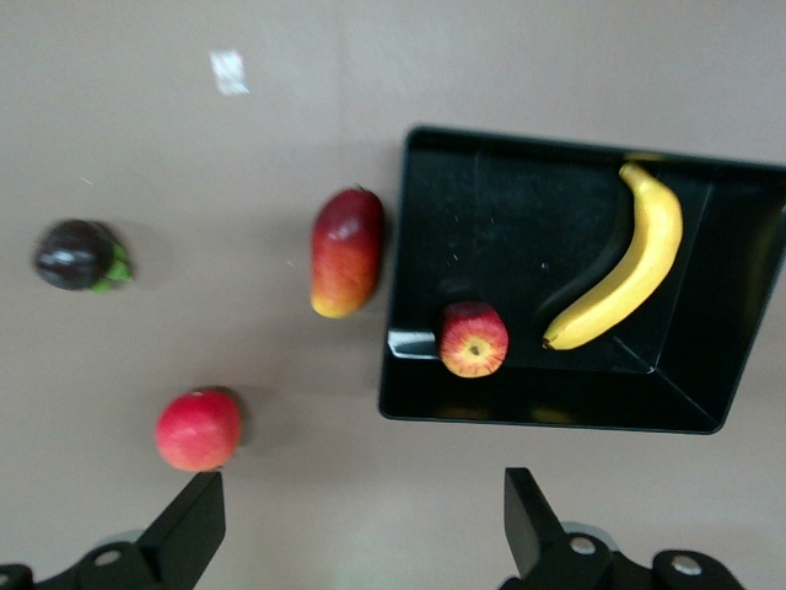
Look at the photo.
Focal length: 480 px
Sorting detections by x ascending, would the banana come after or before an object sitting exactly at the image centre? Answer: after
In the camera image, which one lacks the other on its right side: the red apple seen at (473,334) or the banana? Answer: the banana
